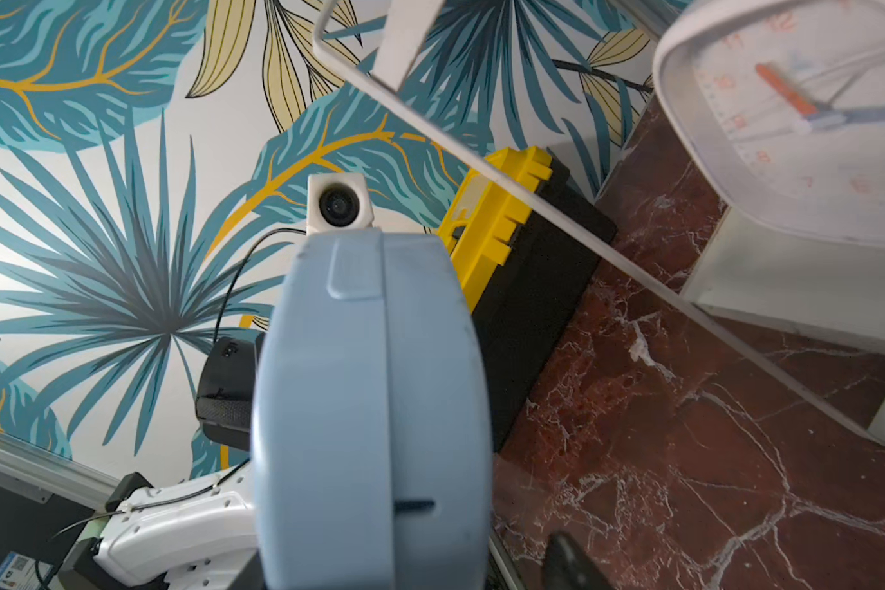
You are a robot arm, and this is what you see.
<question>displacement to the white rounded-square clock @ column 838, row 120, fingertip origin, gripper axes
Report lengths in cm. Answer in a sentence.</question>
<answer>The TCP reaches the white rounded-square clock @ column 838, row 120 after a tool-frame translation of 12.2 cm to the right, 7.7 cm up and 7.4 cm forward.</answer>
